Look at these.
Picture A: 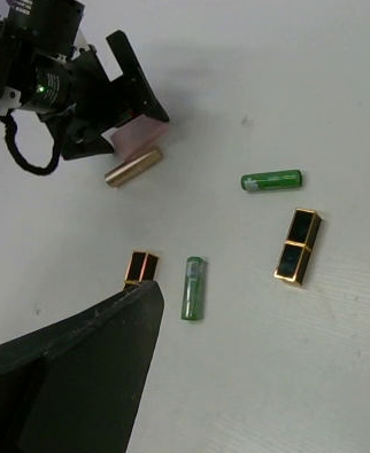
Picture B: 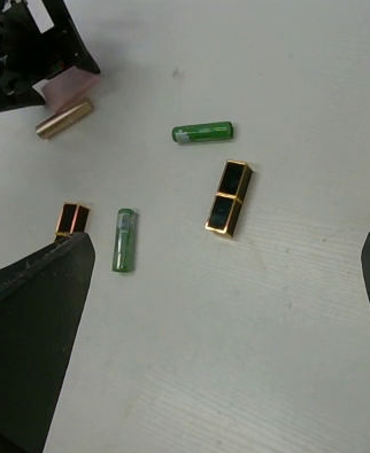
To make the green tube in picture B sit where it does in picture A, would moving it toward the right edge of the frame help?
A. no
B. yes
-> B
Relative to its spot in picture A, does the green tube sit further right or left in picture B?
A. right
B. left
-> B
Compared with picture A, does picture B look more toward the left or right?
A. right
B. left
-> A
